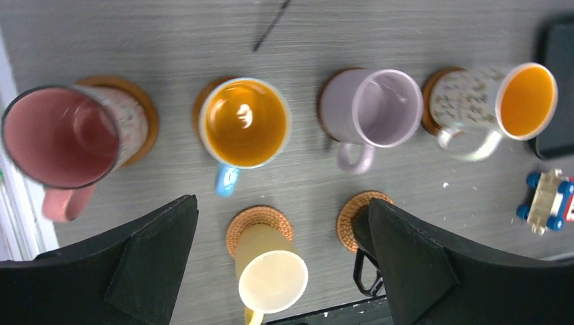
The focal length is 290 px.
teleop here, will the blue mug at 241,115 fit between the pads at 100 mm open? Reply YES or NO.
YES
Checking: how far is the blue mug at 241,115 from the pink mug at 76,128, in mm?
approx 193 mm
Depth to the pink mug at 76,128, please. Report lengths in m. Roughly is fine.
Its depth is about 0.34 m.
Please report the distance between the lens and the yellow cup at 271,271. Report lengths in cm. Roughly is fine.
Approximately 36 cm.
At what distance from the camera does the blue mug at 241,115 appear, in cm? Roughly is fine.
Estimated at 38 cm.
